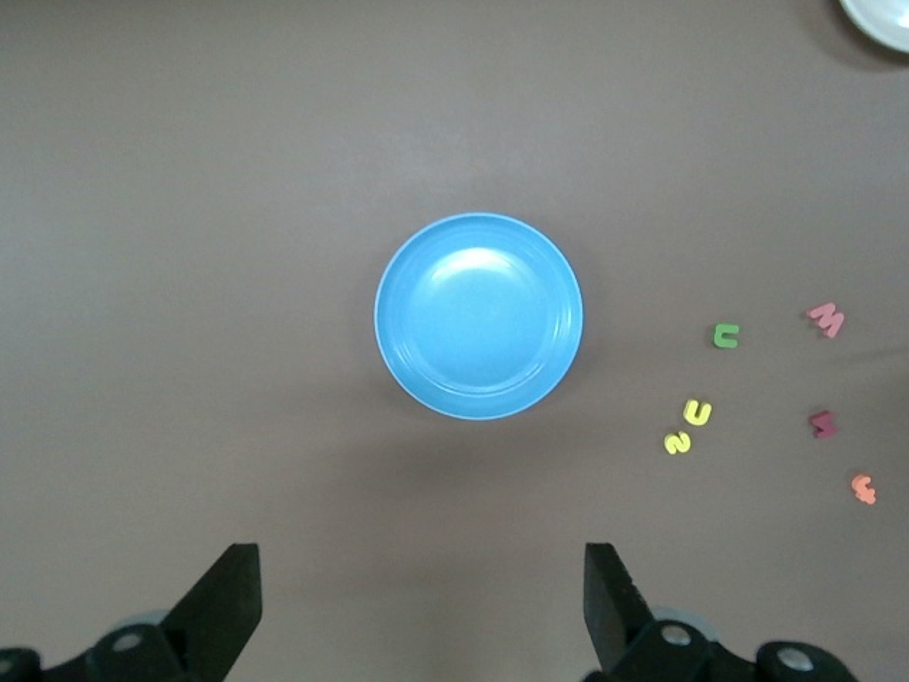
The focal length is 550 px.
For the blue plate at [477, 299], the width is 19.6 cm.
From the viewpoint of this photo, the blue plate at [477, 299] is 53.8 cm away.
